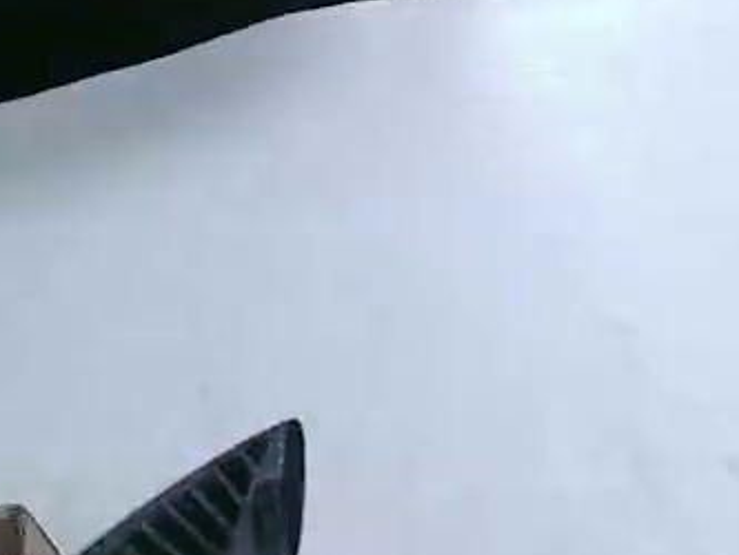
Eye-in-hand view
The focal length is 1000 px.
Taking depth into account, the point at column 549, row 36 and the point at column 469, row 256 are 5.5 in apart.
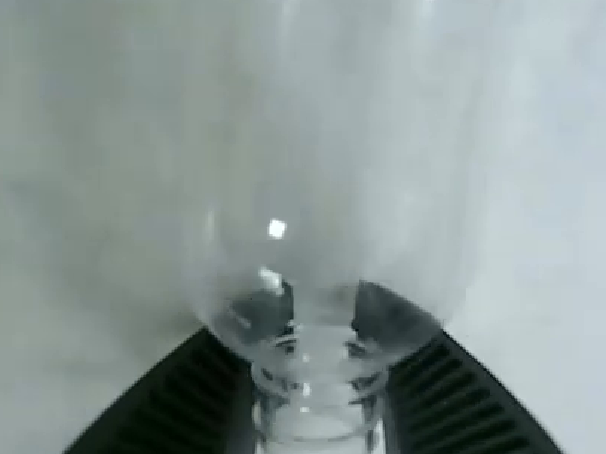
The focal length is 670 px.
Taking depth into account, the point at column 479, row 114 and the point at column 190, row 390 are 2.6 in apart.
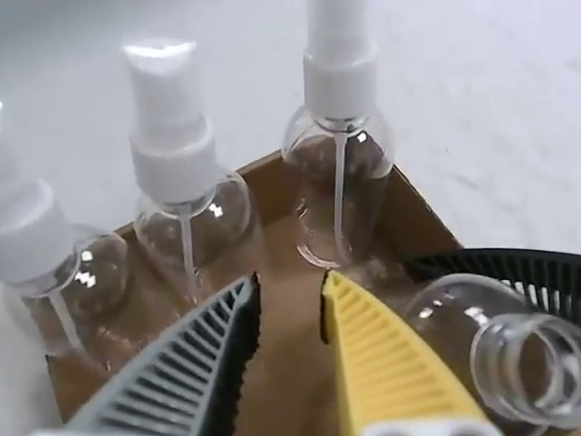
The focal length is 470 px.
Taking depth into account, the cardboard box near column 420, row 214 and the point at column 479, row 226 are 2.5 in apart.
